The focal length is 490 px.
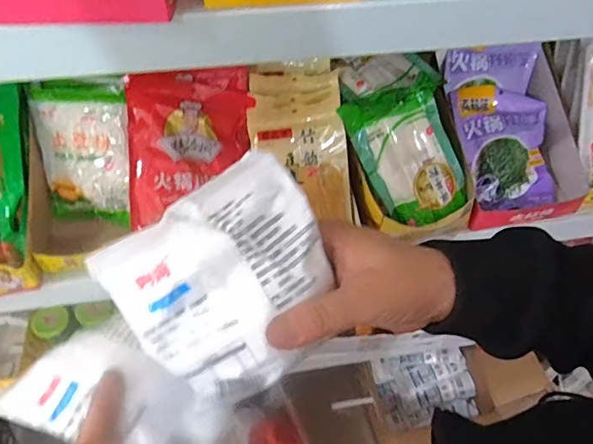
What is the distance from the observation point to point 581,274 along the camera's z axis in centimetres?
35.6

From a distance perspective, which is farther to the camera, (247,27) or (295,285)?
(247,27)

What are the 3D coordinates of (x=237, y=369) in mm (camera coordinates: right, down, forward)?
(-33, 83, 278)

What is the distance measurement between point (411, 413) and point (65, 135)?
46.29 inches

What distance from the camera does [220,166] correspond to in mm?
685

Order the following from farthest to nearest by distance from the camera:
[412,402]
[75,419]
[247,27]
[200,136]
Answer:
[412,402] → [200,136] → [247,27] → [75,419]

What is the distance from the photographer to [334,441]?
1357mm

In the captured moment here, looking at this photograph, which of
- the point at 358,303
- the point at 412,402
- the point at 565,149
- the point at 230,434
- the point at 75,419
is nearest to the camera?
the point at 358,303

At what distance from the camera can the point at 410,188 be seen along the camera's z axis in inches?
28.15

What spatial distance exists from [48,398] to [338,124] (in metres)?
0.474

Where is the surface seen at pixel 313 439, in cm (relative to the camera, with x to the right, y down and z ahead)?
(4.7, 59.1, 133.4)

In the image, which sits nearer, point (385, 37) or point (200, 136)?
point (385, 37)

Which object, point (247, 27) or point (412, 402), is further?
point (412, 402)

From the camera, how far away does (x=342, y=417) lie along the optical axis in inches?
56.03

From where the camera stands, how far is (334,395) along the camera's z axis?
55.00 inches

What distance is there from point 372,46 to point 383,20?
0.091 ft

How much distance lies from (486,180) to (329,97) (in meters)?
0.318

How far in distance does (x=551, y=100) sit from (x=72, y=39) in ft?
2.527

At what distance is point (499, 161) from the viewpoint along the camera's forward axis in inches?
31.60

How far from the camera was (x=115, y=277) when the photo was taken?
26.4 cm

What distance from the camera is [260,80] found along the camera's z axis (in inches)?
26.89

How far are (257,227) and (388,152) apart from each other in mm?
468

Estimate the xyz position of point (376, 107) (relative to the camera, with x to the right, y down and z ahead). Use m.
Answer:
(0.106, -0.153, 0.650)
